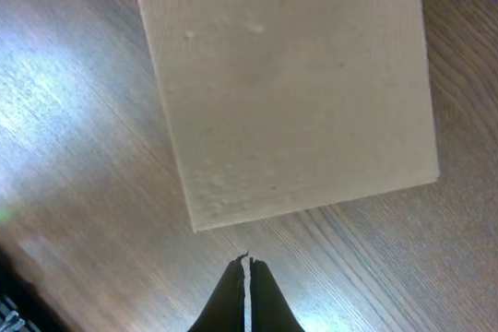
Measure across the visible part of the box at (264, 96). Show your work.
Physical size: about 13.2 cm
Endpoints: (165, 116), (428, 65)
Apparent size = sqrt((428 - 165)^2 + (116 - 65)^2) = 268 px
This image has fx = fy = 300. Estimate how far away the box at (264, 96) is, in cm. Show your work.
Distance = focal length * physical size / apparent size = 300 * 13.2 / 268 = 14.8 cm
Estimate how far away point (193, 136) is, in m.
0.149
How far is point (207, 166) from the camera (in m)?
0.151
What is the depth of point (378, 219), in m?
0.270
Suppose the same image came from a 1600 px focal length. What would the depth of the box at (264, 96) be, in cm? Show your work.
Distance = focal length * physical size / apparent size = 1600 * 13.2 / 268 = 78.8 cm
